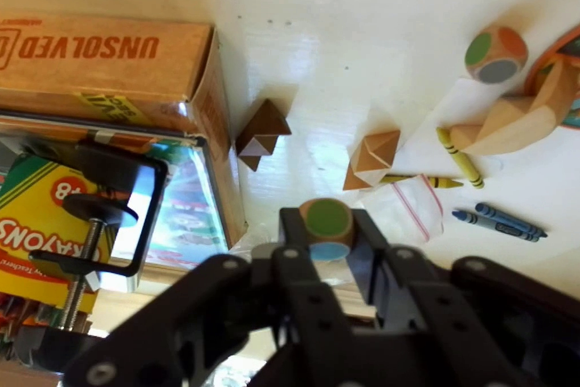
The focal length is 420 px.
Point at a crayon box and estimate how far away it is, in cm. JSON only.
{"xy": [28, 224], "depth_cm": 25.1}
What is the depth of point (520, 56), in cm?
19.0
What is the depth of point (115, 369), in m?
0.082
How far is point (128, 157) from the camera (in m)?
0.238
